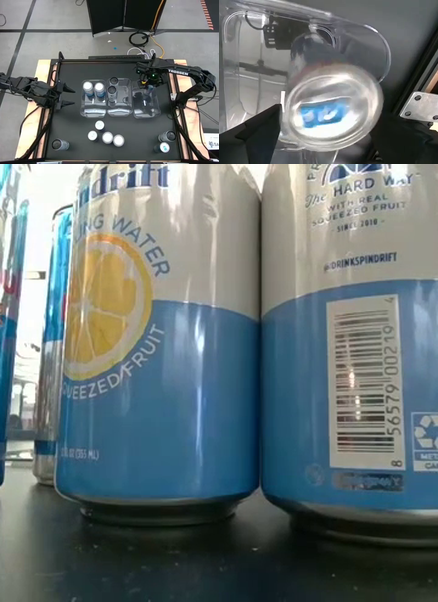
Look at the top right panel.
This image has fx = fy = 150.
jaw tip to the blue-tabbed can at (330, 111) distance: 0.7 inches
